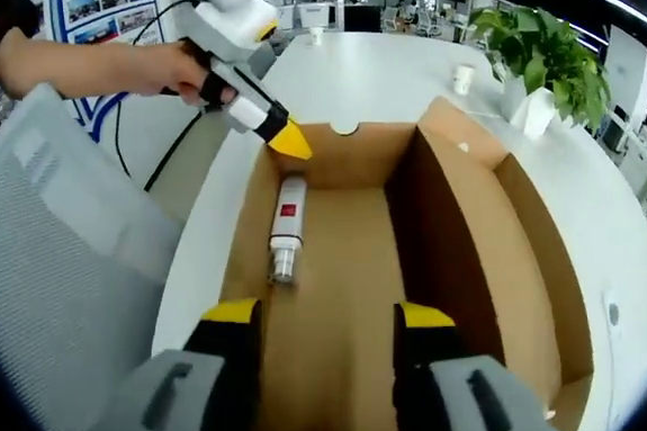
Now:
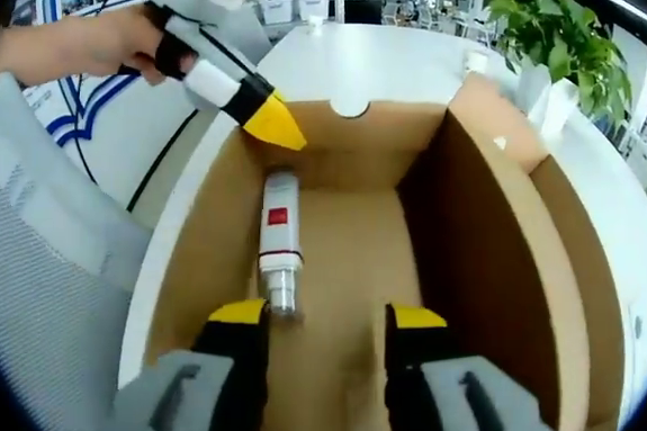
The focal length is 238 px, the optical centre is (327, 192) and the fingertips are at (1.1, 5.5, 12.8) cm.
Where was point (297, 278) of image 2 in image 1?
[296, 255]
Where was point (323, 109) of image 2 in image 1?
[325, 129]
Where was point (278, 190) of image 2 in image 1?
[291, 190]
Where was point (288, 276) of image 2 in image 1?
[290, 253]
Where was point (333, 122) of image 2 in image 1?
[332, 138]
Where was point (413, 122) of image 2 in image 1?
[391, 136]
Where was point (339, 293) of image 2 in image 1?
[333, 268]
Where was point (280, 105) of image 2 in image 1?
[294, 126]
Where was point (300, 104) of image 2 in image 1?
[309, 126]
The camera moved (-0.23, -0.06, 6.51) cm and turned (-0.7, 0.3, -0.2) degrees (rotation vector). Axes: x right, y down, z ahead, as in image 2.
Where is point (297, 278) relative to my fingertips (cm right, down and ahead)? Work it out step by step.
Same point in image 1: (296, 255)
Lens distortion: small
Without the rotation = (296, 255) rotated by (0.7, -0.3, 0.2) degrees = (295, 252)
Disparity in y = 252 - 278 = -26 px
Pixels from centre = 252 - 192 = 60 px
Depth = (focal length * move down - pixels from centre * move ahead) / disparity = (238 * (-0.06) - 60 * 6.51) / (-26) = (-14.28 - 390.6) / (-26) = -404.88 / (-26) = 15.6 cm
Right of the camera: about -2.0 cm
Down from the camera: about 5.9 cm
Offset = (right, down, depth) - fingertips = (-2.0, 5.9, 15.6) - (1.1, 5.5, 12.8) = (-3.1, 0.4, 2.8) cm
Between the fingers? no
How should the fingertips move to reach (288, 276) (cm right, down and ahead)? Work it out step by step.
Same point in image 1: (290, 253)
Lens distortion: small
Without the rotation = (290, 253) rotated by (0.7, -0.3, 0.2) degrees = (289, 250)
Disparity in y = 250 - 276 = -26 px
Pixels from centre = 250 - 192 = 58 px
Depth = (focal length * move down - pixels from centre * move ahead) / disparity = (238 * (-0.06) - 58 * 6.51) / (-26) = (-14.28 - 377.58) / (-26) = -391.86 / (-26) = 15.1 cm
Right of the camera: about -2.6 cm
Down from the camera: about 5.6 cm
Offset = (right, down, depth) - fingertips = (-2.6, 5.6, 15.1) - (1.1, 5.5, 12.8) = (-3.7, 0.1, 2.3) cm
Between the fingers? no
